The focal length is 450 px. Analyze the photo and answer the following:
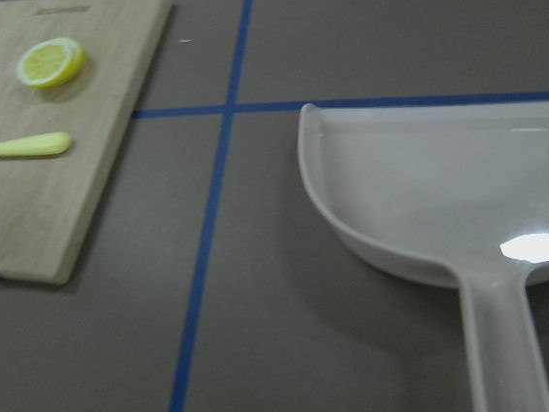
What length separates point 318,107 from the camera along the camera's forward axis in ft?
1.275

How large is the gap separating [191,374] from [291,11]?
0.350 m

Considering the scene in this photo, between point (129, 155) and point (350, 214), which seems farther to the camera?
point (129, 155)

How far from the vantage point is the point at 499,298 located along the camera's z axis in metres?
0.257

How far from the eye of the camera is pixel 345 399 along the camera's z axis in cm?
27.5

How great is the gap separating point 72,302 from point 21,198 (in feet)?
0.355

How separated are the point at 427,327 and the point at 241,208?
0.531 ft

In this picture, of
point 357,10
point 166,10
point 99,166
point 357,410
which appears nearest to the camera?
point 357,410

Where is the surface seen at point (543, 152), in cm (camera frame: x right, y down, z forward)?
(19.4, -3.9, 32.2)

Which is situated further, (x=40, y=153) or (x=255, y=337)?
(x=40, y=153)

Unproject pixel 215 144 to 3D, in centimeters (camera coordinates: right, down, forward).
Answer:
(-5.1, -5.3, 39.5)

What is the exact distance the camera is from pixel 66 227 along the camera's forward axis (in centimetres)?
36.6

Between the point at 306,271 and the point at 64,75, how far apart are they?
0.983ft

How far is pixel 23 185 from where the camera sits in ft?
1.300

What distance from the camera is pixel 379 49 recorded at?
40.4 centimetres

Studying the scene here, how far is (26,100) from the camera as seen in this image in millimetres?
447

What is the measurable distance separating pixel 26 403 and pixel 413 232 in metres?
0.297

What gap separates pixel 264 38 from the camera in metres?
0.445

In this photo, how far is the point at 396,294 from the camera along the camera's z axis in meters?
0.299

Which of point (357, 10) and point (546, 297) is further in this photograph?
point (357, 10)

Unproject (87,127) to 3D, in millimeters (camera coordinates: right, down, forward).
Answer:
(-168, -71, 414)

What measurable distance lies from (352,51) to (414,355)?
0.880 ft

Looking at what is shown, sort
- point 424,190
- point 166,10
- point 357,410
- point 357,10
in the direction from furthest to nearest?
point 166,10
point 357,10
point 424,190
point 357,410
